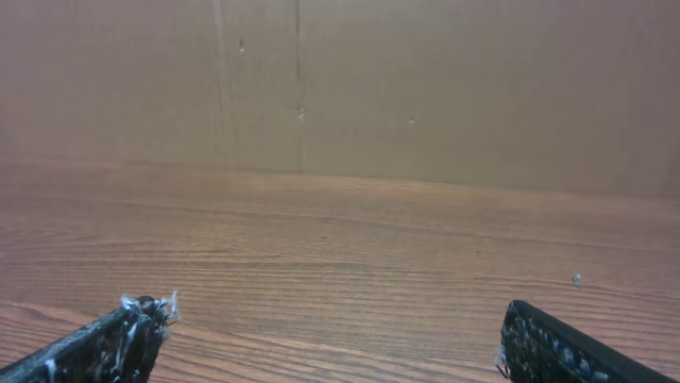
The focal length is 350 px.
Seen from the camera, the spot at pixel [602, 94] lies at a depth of twenty inches.
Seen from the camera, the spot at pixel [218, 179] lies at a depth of twenty-five inches.
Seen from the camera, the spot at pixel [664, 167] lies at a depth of twenty-one inches.
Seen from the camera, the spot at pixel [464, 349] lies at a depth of twelve inches.
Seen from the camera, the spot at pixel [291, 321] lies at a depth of thirteen inches.
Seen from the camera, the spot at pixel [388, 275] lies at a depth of fifteen inches.
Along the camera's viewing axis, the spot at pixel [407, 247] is seventeen inches out.
